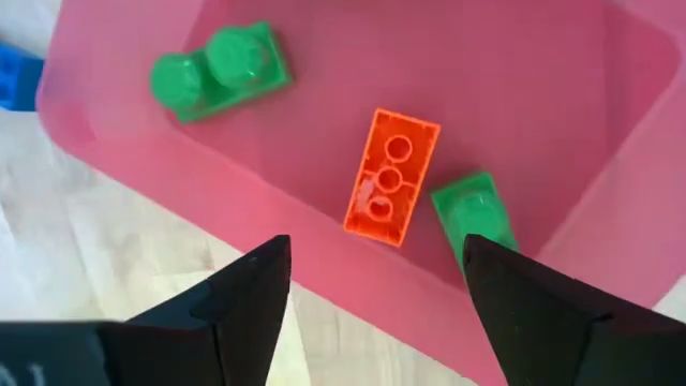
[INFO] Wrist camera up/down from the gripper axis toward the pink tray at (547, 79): up
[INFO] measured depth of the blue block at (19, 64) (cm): 19
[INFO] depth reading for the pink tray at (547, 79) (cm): 17
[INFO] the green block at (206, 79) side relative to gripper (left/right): left
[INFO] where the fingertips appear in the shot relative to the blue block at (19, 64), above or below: below
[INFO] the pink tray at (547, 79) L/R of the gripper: right
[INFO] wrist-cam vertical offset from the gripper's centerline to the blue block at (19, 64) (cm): 6 up
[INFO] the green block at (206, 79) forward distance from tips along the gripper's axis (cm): 8
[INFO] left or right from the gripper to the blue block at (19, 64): left
